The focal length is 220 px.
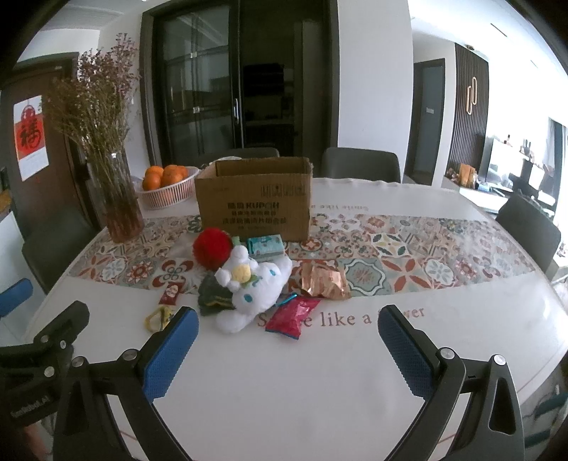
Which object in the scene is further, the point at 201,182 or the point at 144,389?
the point at 201,182

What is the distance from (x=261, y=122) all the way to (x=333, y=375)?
178.5 cm

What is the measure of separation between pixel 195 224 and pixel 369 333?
1.600 ft

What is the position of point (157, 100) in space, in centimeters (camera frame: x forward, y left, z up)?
(130.8, 109.8, 122.1)

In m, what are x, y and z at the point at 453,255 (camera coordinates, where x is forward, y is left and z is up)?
(0.422, -0.405, -0.027)

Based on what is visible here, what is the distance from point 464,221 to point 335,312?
60.9 cm

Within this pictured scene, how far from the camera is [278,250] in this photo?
415mm

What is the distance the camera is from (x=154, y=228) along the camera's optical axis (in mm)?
545

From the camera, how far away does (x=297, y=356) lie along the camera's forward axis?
0.872ft

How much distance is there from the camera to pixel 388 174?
33.93 inches

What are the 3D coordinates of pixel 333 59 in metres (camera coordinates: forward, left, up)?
(1.105, -0.323, 1.299)

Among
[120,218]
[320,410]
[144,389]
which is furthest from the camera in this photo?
[120,218]

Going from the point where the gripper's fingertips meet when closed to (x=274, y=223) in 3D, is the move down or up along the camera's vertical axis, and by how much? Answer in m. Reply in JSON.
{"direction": "up", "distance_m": 0.078}

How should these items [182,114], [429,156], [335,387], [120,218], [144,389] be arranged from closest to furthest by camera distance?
[144,389] < [335,387] < [120,218] < [182,114] < [429,156]

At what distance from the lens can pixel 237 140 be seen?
1573mm

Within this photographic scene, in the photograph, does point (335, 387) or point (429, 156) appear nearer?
point (335, 387)

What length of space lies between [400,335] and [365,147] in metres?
1.700

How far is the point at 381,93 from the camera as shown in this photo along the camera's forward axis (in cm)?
122.5

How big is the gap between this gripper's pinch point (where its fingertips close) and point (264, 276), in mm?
168

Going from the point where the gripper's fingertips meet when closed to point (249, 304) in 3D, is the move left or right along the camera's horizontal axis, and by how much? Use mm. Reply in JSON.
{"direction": "left", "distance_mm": 51}

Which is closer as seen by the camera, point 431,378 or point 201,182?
point 431,378

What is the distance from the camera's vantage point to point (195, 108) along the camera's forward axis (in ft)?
4.641

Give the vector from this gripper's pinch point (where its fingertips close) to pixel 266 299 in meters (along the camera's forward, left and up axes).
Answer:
(0.158, 0.029, -0.038)

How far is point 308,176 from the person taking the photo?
386 millimetres

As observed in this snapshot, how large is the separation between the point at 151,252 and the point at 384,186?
80.9cm

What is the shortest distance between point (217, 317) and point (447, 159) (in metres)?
3.127

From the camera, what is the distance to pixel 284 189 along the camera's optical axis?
0.400 metres
